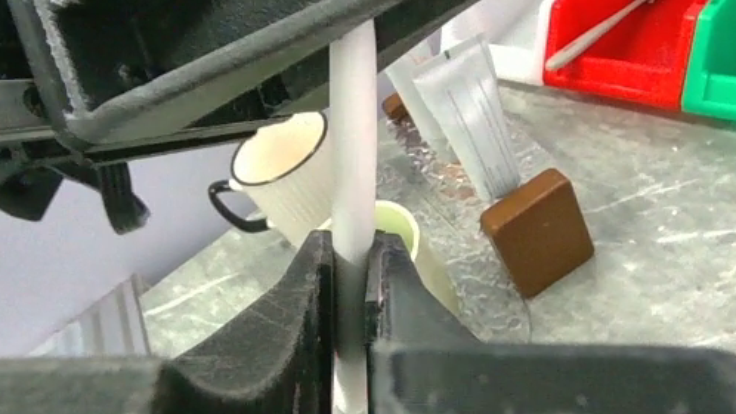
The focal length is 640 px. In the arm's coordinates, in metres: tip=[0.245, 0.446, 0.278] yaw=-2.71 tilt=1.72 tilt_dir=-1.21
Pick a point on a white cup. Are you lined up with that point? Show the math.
White cup: at (284, 160)
Spot straight below the gripper: (360, 251)
Offset right in the image ≈ -0.162 m
Offset up in the image ≈ 0.308 m
Image right, in the arm's axes = (cos(yaw), sin(yaw)) = (cos(-2.71), sin(-2.71)) = (-0.908, -0.418)
Image up, in the arm's axes = (-sin(yaw), cos(yaw)) = (0.418, -0.908)
Move = offset right × image right + offset up × image up = -0.162 × (-0.908, -0.418) + 0.308 × (0.418, -0.908) = (0.276, -0.212) m
Goal = tip + move = (0.245, 0.446) + (0.276, -0.212) = (0.521, 0.234) m
Distance to move = √(0.276² + (-0.212)²) = 0.348 m
Lined up (within 0.02 m)? 0.348 ≥ 0.02, so no
